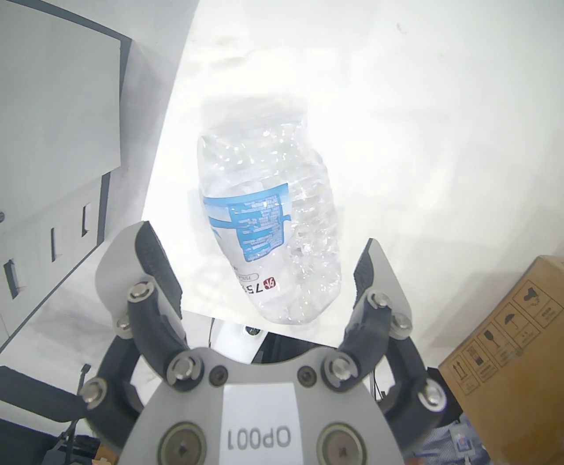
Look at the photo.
Depth estimate for the surface at (67,32), please. In centimetres, please.
Answer: 34.1 centimetres.
Need to know if the surface at (282,265) is further from the camera than the surface at (496,254).
Answer: No.
How far into the scene is the surface at (422,340), counting from the camera, in centimetres?
Answer: 29.2 centimetres.
Estimate how far from the lens the surface at (326,138) is. In centimetres, please.
Answer: 14.7 centimetres.
How far is the surface at (209,88) from me, looking through this camera, in centimetres?
Answer: 12.8 centimetres.
how far away is the surface at (67,216) from the camera in this shot
In centimetres, please.
Answer: 58.8 centimetres.
Give the 3D distance separating the surface at (326,138) and the surface at (67,216). In centimetres, please.
Answer: 77.0 centimetres.
What's the spatial distance between the surface at (422,340) and the surface at (209,88), in centimetres?
Answer: 39.5 centimetres.
